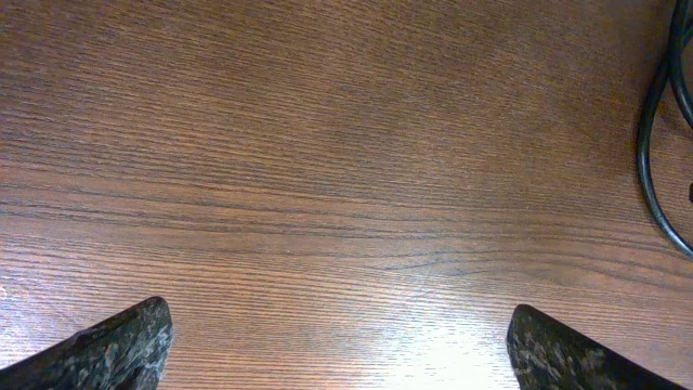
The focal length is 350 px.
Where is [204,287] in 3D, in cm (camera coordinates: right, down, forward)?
(-6.7, 4.3, 16.3)

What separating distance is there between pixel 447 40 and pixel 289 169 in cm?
9.7

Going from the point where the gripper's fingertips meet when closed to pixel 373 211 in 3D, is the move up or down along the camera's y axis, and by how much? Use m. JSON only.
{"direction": "up", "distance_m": 0.026}

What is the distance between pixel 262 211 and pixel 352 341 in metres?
0.085

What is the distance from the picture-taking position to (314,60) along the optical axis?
155 millimetres

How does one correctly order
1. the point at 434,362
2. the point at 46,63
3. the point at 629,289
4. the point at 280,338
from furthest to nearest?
the point at 629,289
the point at 434,362
the point at 280,338
the point at 46,63

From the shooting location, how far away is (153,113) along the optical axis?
14.5 centimetres

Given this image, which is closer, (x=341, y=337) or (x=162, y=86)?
(x=162, y=86)

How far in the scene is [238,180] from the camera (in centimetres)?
15.8

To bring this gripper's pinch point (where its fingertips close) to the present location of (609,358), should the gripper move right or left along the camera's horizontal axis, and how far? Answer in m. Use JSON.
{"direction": "right", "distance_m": 0.051}

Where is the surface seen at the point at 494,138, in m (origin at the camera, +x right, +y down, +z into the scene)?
(0.076, -0.030, 0.181)

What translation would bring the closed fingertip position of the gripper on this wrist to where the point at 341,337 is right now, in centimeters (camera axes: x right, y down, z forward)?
(-0.2, 4.1, 8.9)

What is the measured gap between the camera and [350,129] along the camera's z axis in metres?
0.164

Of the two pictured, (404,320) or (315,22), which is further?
(404,320)

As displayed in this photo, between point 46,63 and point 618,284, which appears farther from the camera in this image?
point 618,284

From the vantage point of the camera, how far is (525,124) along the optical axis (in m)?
0.184

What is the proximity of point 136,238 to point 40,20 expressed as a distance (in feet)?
0.298

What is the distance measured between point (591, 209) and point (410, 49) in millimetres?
142

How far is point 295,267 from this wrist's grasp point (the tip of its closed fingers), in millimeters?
80

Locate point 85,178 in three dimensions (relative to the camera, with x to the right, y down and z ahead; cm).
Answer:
(-10.9, -0.7, 14.4)

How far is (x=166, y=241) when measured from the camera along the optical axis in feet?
0.511

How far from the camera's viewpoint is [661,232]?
21.9 cm

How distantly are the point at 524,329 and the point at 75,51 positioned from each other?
0.182m

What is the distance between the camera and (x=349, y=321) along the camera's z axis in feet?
0.601

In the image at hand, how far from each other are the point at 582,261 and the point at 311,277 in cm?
16.3

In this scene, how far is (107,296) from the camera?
15.5 centimetres

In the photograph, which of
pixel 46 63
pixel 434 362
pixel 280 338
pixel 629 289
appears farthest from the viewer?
pixel 629 289
